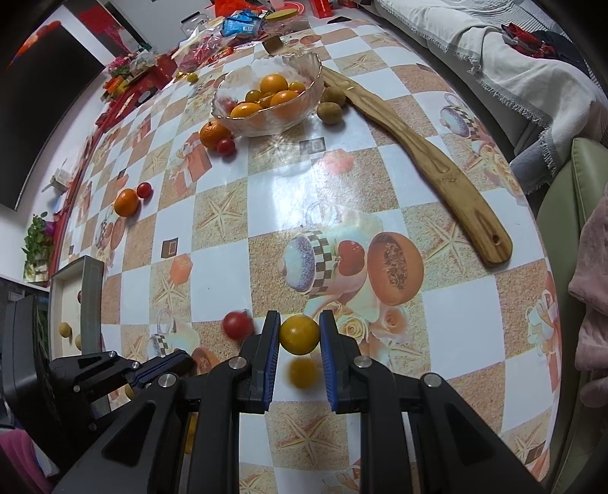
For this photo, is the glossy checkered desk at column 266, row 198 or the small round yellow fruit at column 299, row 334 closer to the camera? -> The small round yellow fruit.
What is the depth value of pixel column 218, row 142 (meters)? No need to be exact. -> Roughly 0.22 m.
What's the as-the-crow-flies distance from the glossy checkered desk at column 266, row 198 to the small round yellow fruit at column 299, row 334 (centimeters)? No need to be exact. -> Roughly 13 cm.
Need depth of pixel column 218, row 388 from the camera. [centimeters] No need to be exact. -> Roughly 6 cm.
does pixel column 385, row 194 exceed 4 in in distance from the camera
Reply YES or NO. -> YES.
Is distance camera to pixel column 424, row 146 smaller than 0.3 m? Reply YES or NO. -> YES.
